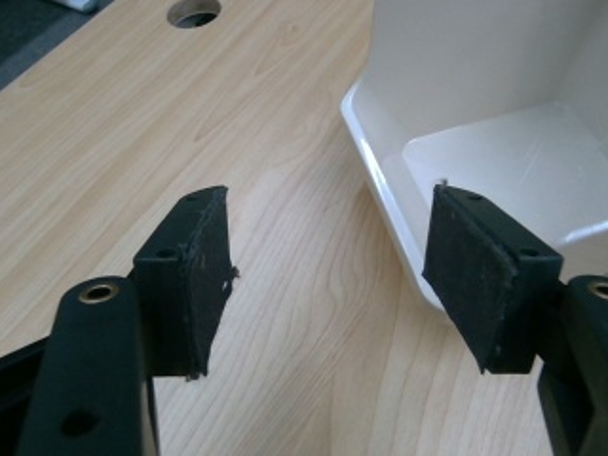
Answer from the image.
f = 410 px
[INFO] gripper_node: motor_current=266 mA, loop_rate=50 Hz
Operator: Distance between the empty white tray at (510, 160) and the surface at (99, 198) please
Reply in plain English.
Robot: I get 27.3 cm.
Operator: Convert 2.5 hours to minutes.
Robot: 2.5 hours is 150 minutes.
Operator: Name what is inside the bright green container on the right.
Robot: The container on the right is white, not green, and it looks empty.
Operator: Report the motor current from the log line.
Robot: The motor current is 266 mA.
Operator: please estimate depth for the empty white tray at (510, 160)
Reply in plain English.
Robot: 26.7 cm.
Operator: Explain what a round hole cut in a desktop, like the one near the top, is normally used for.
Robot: It is normally used to pass cables through the desk.
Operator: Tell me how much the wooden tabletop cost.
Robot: I can't tell the tabletop's price from a photo.
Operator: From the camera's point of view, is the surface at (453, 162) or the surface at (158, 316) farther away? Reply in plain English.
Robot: The surface at (453, 162), by depth.
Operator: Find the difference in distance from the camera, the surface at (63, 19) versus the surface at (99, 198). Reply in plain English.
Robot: About 144.6 cm further away.
